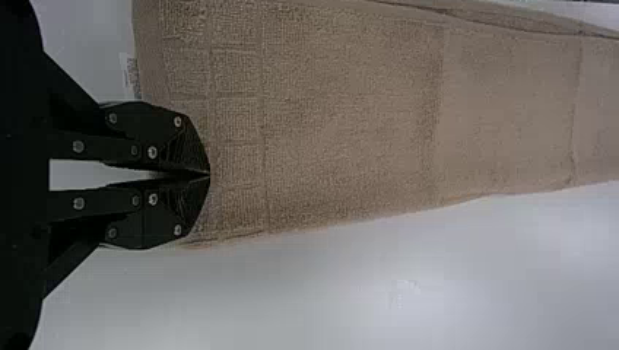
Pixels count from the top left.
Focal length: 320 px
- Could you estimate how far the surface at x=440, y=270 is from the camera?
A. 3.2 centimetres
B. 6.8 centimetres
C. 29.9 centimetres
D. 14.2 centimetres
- C. 29.9 centimetres
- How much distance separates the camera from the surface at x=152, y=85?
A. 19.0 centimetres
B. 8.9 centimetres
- A. 19.0 centimetres
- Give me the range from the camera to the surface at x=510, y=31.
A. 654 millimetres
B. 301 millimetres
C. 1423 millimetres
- B. 301 millimetres
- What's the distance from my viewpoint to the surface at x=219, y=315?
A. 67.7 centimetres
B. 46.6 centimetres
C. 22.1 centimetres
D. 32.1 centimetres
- C. 22.1 centimetres
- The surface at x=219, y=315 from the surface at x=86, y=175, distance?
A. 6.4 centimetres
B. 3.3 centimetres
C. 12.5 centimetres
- C. 12.5 centimetres
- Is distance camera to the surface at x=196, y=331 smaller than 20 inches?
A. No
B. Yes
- B. Yes
